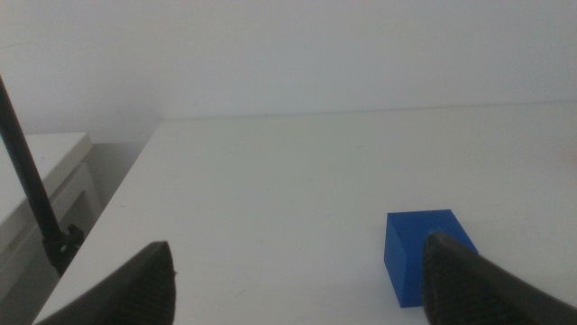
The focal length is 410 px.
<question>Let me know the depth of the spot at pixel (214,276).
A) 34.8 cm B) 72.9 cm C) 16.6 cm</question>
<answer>A</answer>
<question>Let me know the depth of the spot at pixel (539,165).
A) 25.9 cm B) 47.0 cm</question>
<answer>B</answer>
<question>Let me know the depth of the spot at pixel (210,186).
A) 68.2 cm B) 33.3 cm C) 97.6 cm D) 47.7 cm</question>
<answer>D</answer>
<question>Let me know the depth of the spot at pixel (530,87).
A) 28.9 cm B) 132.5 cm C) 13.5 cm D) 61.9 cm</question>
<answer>D</answer>
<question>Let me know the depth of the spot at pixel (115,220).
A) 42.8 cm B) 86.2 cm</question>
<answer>A</answer>
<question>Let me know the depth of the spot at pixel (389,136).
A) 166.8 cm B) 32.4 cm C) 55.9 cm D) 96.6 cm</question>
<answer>C</answer>
